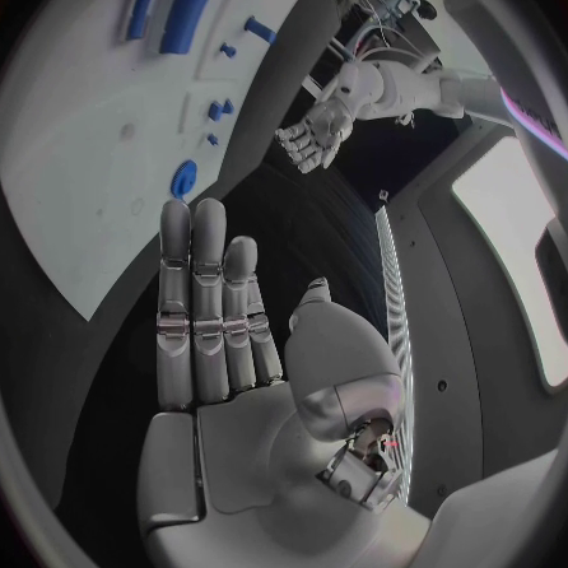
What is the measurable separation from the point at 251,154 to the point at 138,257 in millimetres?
479

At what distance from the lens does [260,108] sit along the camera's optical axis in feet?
1.190

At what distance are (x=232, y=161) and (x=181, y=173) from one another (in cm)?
24.3

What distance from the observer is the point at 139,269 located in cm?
27.6

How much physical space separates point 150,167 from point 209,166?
7.30 inches

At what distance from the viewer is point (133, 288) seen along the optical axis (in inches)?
11.08

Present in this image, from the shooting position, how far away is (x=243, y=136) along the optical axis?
0.401 meters

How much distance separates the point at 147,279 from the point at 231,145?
0.337 m

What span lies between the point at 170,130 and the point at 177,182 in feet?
0.288

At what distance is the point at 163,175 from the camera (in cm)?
20.6

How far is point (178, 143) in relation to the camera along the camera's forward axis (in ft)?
0.642

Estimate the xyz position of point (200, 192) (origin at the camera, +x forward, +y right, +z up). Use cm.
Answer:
(37.4, -20.9, 18.3)

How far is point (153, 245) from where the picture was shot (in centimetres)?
28.9

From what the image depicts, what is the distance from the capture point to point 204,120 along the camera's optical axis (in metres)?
0.209

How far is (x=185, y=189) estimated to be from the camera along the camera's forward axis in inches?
10.34

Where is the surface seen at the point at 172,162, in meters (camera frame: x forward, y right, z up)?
(0.209, -0.176, 0.154)

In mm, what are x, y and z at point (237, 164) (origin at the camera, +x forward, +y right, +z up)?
(492, -151, 310)
